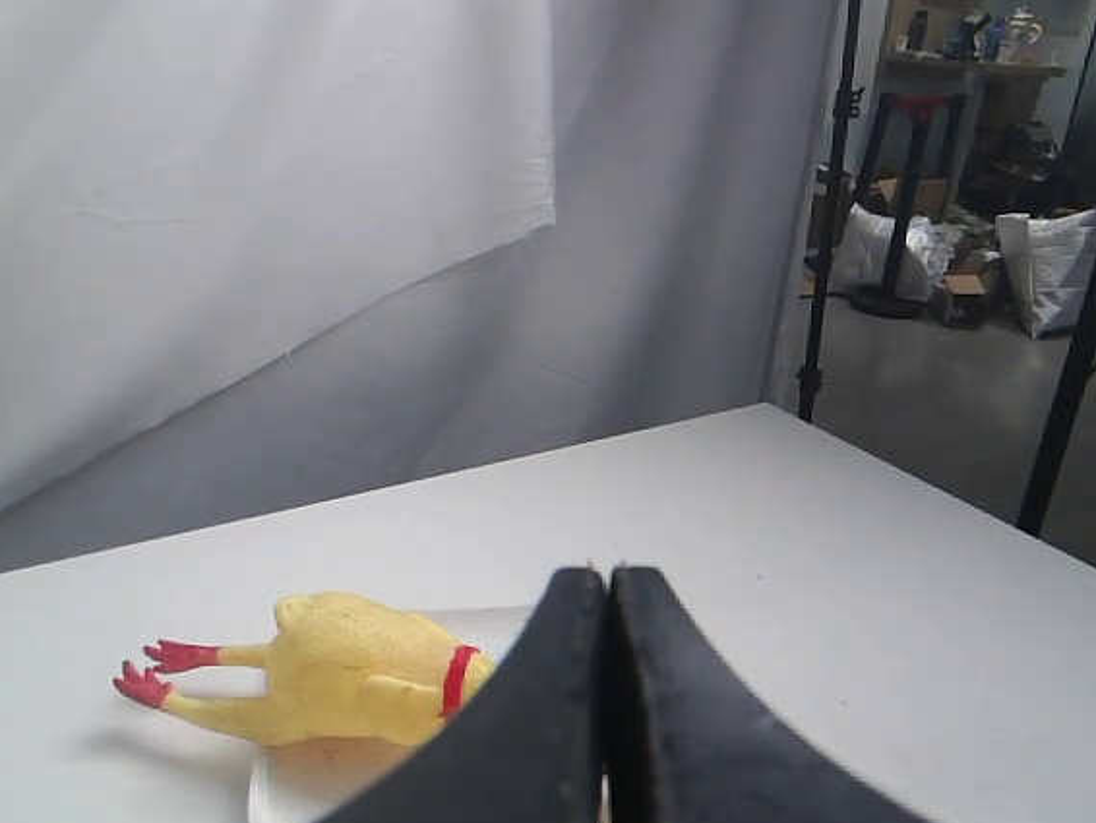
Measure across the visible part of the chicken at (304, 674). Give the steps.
Real size: about 8.1 cm
Edges: (304, 597), (304, 738)
Size in pixels = 738 - 597 = 141 px
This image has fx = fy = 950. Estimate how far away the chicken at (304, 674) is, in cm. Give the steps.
Depth = focal length * real size / size in pixels = 950 * 8.1 / 141 = 54.6 cm
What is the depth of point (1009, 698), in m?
0.704
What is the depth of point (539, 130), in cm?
109.7
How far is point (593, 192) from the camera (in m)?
1.196
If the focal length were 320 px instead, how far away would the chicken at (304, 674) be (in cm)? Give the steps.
Depth = focal length * real size / size in pixels = 320 * 8.1 / 141 = 18.4 cm
